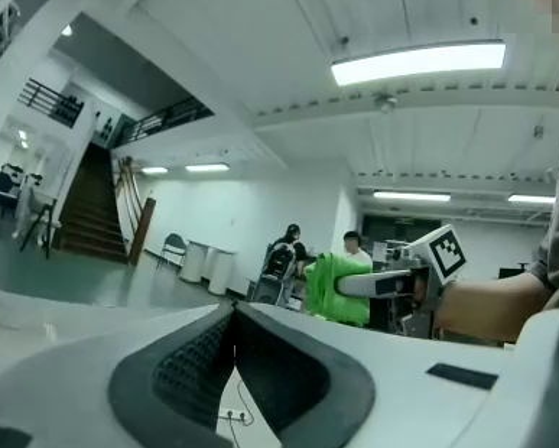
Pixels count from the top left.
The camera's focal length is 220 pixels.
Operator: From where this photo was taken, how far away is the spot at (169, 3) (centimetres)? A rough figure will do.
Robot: 114 centimetres
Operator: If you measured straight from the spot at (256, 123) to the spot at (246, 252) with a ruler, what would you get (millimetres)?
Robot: 2148 millimetres
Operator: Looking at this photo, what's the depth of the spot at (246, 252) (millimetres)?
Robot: 3797 millimetres
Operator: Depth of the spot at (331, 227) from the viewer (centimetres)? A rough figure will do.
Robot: 331 centimetres
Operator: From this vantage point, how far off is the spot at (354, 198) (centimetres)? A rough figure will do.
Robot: 438 centimetres
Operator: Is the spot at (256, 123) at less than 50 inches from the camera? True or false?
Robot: False
